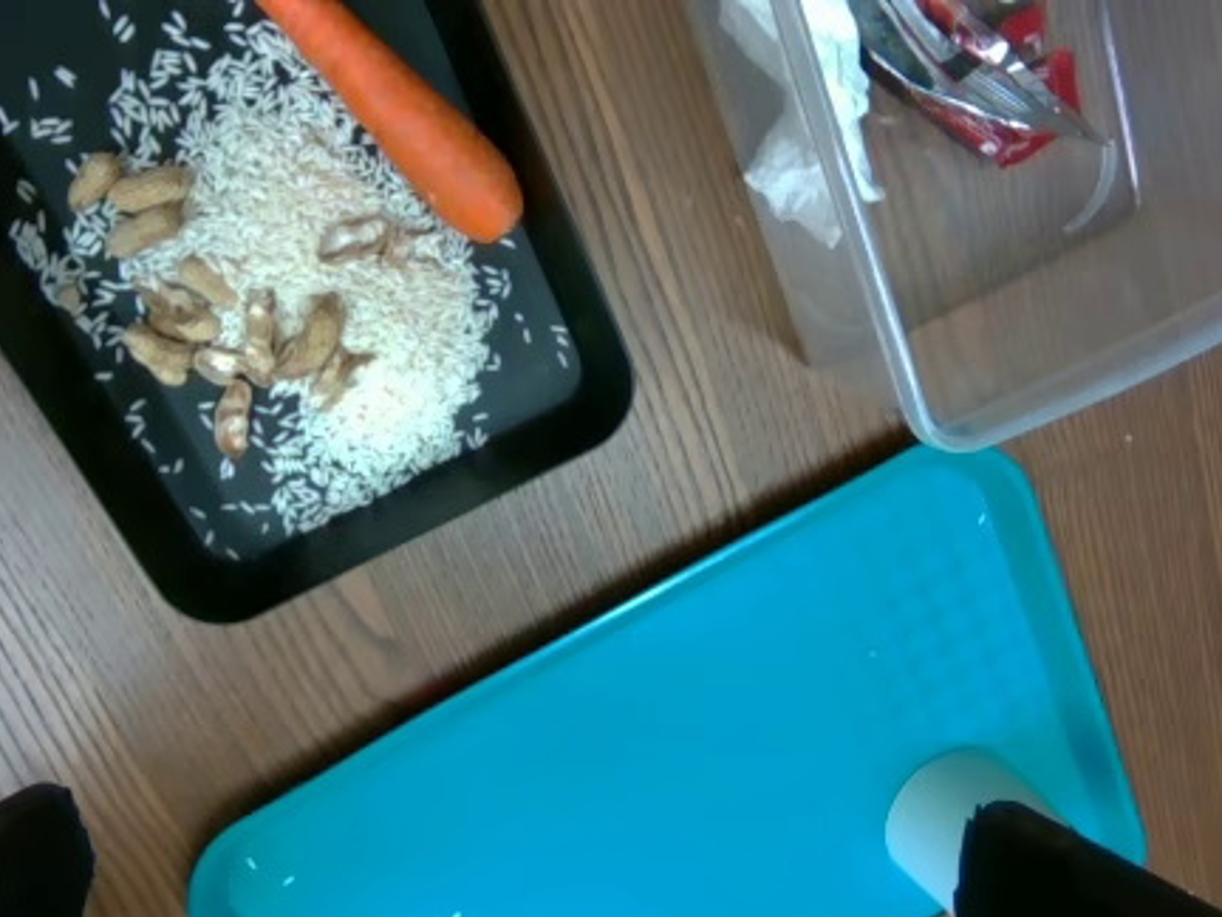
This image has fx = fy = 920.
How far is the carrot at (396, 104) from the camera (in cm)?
29.8
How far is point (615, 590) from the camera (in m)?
0.395
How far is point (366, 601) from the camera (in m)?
0.377
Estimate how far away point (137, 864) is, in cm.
39.2
